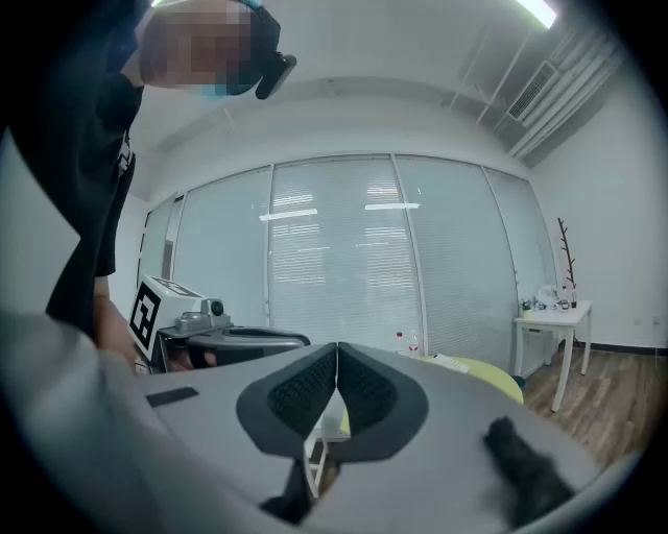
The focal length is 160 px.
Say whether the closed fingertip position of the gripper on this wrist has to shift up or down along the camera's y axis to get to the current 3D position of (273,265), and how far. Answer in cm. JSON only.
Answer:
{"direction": "up", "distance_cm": 5.6}

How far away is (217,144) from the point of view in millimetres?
1404

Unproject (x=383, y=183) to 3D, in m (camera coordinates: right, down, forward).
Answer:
(0.403, -0.705, 1.218)

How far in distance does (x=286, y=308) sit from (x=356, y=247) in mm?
675

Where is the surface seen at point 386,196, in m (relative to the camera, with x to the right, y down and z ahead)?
(0.414, -0.568, 1.195)

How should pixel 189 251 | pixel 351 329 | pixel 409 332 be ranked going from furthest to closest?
pixel 189 251 → pixel 351 329 → pixel 409 332

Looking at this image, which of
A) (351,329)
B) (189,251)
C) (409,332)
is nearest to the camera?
(409,332)

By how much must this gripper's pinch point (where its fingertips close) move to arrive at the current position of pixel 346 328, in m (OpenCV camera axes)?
(0.076, 0.384, 0.954)

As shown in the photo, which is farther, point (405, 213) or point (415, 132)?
point (415, 132)

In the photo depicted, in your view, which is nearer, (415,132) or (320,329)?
(320,329)

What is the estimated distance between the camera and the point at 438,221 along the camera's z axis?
1140mm

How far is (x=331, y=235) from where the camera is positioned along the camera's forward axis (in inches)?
45.75

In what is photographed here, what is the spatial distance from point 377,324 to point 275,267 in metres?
0.86

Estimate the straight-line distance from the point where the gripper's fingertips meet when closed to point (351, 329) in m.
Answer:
1.03

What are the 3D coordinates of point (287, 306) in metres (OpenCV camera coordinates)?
(-0.352, 0.293, 1.096)

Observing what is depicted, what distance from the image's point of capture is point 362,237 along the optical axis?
1.15 meters

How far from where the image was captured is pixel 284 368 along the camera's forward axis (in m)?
0.07

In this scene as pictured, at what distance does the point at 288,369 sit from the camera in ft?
0.23

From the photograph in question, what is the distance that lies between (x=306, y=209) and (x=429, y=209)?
40.08 inches

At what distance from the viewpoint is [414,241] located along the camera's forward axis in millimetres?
1117

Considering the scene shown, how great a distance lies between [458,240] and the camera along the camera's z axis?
1.10m

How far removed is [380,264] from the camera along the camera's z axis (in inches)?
43.95

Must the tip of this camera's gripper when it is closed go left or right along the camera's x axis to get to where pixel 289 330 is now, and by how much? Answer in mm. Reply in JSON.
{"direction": "left", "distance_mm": 330}

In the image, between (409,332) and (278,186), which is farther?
(278,186)

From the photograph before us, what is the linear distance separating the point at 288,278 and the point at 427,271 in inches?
40.69

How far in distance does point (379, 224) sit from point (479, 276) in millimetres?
964

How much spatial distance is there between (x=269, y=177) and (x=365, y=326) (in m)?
1.50
